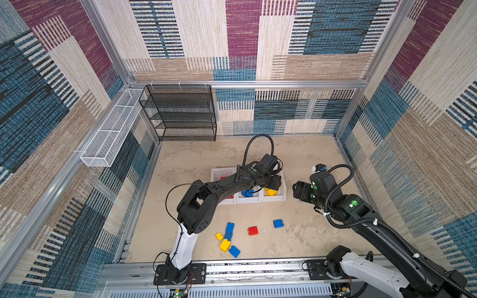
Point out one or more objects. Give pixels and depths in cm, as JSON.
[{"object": "small red brick", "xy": [252, 231], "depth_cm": 85.0}, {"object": "small yellow brick", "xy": [219, 236], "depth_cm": 83.1}, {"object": "blue brick", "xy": [234, 250], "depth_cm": 80.2}, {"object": "yellow brick", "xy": [224, 246], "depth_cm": 79.4}, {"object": "white wire mesh basket", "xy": [103, 148], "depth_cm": 71.8}, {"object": "black wire shelf rack", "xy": [175, 112], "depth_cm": 111.6}]
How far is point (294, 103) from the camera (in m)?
1.09
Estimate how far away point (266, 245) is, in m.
0.82
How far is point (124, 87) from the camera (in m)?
0.92
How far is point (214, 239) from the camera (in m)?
0.83
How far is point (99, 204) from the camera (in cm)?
76.3
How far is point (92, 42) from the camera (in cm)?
73.1
